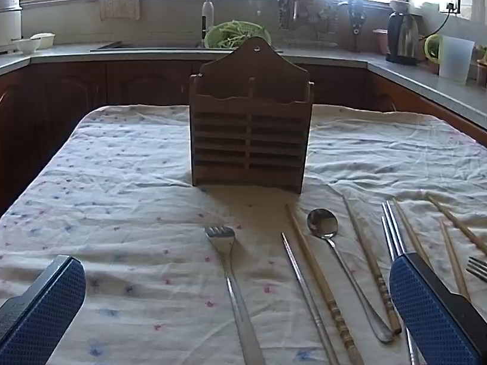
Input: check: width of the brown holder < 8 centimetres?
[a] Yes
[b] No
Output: b
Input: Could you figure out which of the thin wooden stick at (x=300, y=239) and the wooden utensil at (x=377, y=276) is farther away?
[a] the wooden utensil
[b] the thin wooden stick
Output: b
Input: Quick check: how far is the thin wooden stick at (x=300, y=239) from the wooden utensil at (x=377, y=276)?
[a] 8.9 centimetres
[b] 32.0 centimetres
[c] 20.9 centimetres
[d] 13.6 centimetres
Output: a
